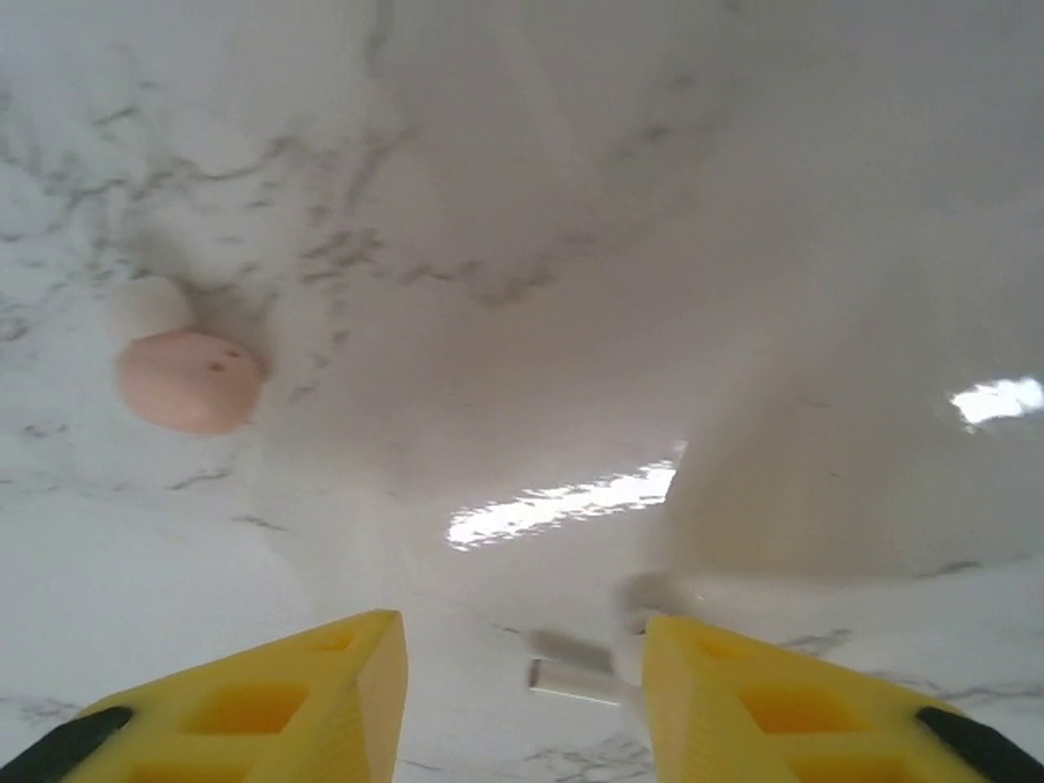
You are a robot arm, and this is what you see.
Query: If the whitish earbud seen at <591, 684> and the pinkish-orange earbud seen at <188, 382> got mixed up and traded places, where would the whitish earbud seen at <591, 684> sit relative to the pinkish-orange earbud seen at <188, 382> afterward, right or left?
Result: left
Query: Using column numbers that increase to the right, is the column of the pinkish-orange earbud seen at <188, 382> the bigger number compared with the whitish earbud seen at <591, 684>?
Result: no
